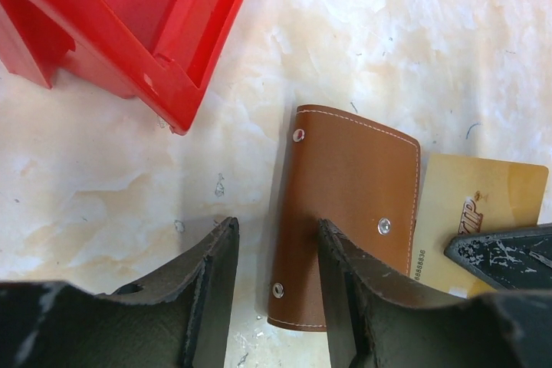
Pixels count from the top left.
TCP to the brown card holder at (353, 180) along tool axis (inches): 1
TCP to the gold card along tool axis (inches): 1
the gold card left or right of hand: right
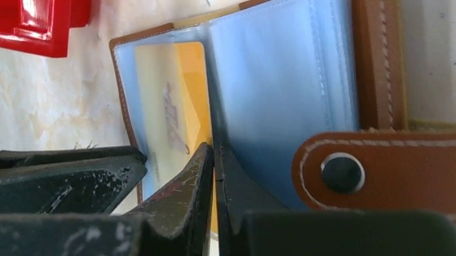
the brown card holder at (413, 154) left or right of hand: right
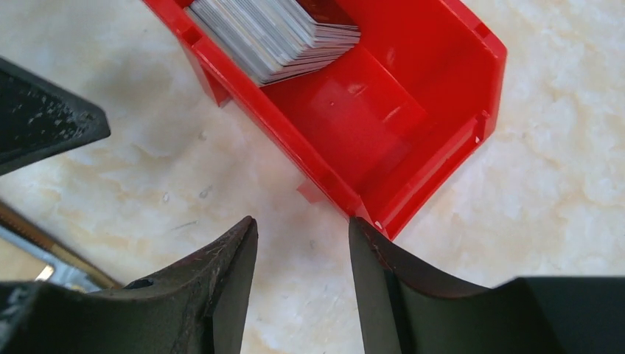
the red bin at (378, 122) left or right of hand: right
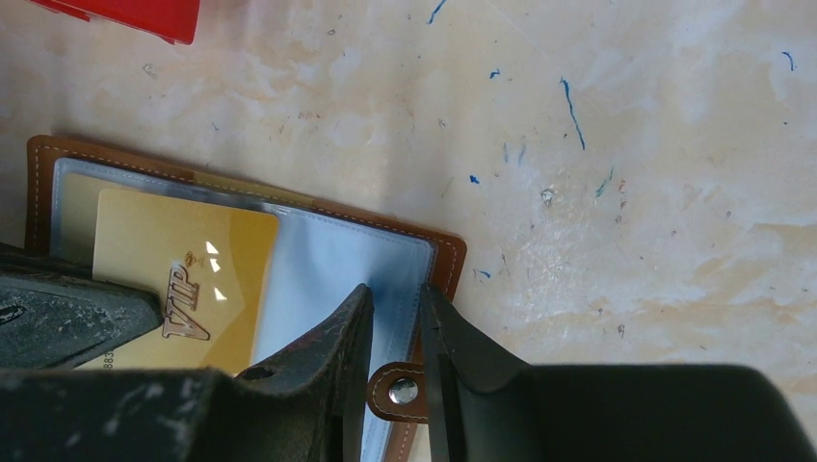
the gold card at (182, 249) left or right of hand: left
